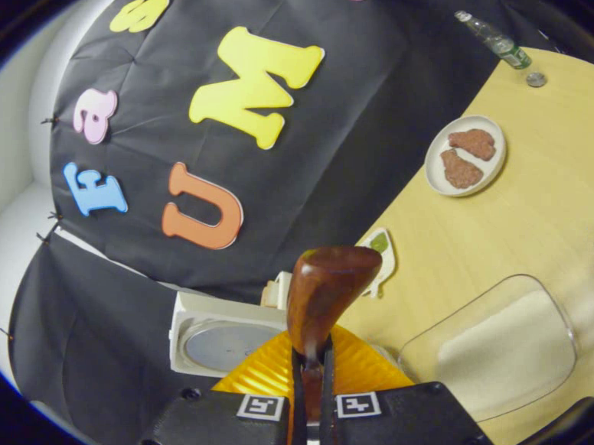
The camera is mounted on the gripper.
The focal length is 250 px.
> Next: point x=447, y=142 or the spoon bowl at x=324, y=293, which is closer to the camera?
a. point x=447, y=142
b. the spoon bowl at x=324, y=293
b
> For this image, determine the depth of point x=142, y=372.
a. 49.3cm
b. 18.3cm
c. 30.1cm
d. 80.9cm
d
> Calculate the distance from point x=103, y=241 to the spoon bowl at x=324, y=293.
a. 161.1cm
b. 104.0cm
c. 249.5cm
d. 386.5cm
b
> how far is it point x=311, y=360 to point x=142, y=372
a. 16.6cm
b. 32.9cm
c. 65.2cm
d. 129.2cm
d
> what is distance between point x=392, y=287 and point x=316, y=364
a. 45.1cm
b. 89.2cm
a
> What is the distance between the camera and point x=103, y=241?
a. 76.1cm
b. 141.0cm
a
> What's the as-the-crow-flies distance from point x=364, y=223 to point x=447, y=142?
a. 38.0cm
b. 309.9cm
c. 154.0cm
d. 76.5cm
a
> depth check: point x=392, y=287 vs point x=311, y=360, which is farther
a. point x=311, y=360
b. point x=392, y=287
b
